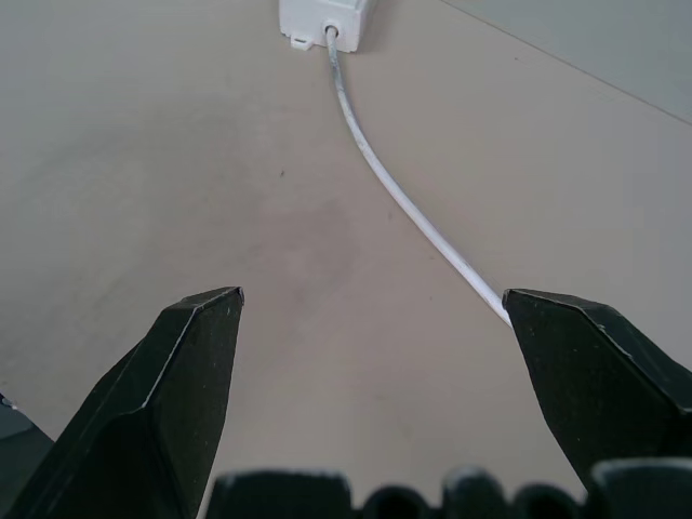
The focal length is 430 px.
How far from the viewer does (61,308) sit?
0.665 ft

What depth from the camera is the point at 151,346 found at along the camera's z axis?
69mm

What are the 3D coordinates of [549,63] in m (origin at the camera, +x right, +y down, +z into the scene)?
(0.168, -0.157, 0.338)

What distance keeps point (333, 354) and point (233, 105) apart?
0.173 meters

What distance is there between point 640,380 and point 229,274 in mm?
188

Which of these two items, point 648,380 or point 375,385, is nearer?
point 648,380

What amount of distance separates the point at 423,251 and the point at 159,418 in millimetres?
194

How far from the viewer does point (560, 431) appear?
8.0 cm

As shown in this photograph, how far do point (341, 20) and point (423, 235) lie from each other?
0.538ft

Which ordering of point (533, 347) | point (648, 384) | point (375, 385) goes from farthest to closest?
point (375, 385), point (533, 347), point (648, 384)

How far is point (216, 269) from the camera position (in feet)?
0.724

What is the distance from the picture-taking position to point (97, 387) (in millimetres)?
63

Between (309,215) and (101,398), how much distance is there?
187 mm

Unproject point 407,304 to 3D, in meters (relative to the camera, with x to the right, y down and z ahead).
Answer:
(0.035, 0.023, 0.222)

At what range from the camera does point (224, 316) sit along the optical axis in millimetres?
90

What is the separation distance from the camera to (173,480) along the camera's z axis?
0.064 m

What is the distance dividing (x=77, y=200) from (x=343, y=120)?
0.163 metres

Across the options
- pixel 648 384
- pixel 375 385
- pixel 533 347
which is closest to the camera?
pixel 648 384

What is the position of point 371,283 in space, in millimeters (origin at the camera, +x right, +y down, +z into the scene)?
(16, 13, 226)

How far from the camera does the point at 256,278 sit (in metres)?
0.221

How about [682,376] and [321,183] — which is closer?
[682,376]

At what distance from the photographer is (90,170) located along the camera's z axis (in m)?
0.238
